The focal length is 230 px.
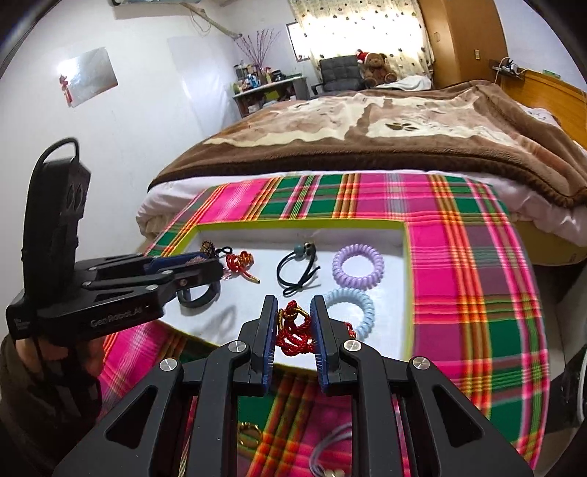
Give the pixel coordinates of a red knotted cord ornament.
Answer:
(293,332)

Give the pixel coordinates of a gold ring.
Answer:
[249,433]

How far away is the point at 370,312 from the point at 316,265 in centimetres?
8.0

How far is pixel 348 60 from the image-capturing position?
168.3cm

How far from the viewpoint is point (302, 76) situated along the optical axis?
2.027m

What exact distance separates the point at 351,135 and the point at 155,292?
70.7cm

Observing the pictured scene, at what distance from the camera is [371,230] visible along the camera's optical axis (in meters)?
0.221

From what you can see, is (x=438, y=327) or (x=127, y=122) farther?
(x=127, y=122)

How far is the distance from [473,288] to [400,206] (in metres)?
0.146

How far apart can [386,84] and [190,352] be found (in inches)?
97.61

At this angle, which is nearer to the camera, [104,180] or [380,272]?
[380,272]

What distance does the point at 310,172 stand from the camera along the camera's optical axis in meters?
0.501

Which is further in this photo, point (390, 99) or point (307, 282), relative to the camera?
point (390, 99)

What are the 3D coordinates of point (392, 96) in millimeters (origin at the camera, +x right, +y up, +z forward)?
(695, 1040, 1201)

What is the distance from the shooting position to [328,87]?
1928 mm

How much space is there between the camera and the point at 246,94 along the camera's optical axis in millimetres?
2089

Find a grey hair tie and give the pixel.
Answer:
[326, 455]

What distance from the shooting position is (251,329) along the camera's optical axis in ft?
0.291

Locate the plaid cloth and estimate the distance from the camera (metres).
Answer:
(470, 279), 0.166 metres

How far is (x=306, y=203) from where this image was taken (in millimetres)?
329

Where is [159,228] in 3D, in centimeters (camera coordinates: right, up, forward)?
(-49.3, 6.7, 73.5)
